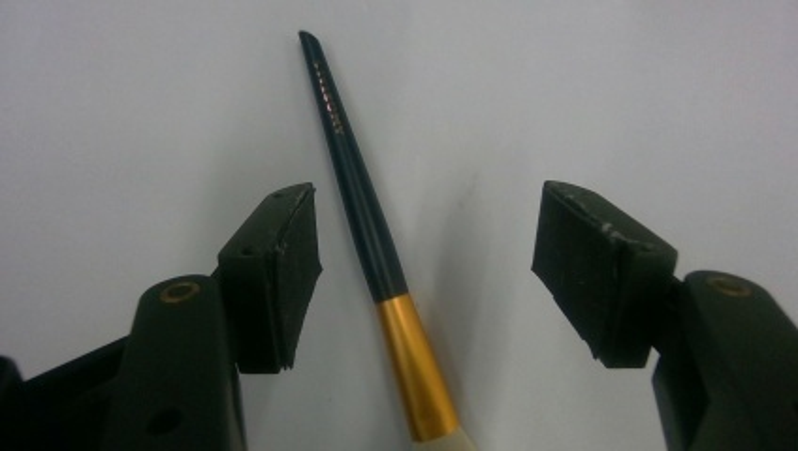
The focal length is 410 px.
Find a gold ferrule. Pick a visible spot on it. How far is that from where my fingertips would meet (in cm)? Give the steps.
Where the fingertips would meet: at (430, 249), depth ~ 11.2 cm
Gold ferrule: at (430, 414), depth ~ 12.9 cm
Ahead = object depth - fingertip depth = 12.9 - 11.2 = 1.7 cm
Right of the fingertips ~ 0.1 cm
Down from the fingertips ~ 5.3 cm
Total distance = sqrt(ahead**2 + right**2 + down**2) = sqrt(1.7**2 + 0.1**2 + 5.3**2) = 5.6 cm
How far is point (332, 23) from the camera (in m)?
0.160
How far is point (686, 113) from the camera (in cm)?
15.8
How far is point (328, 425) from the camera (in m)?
0.136
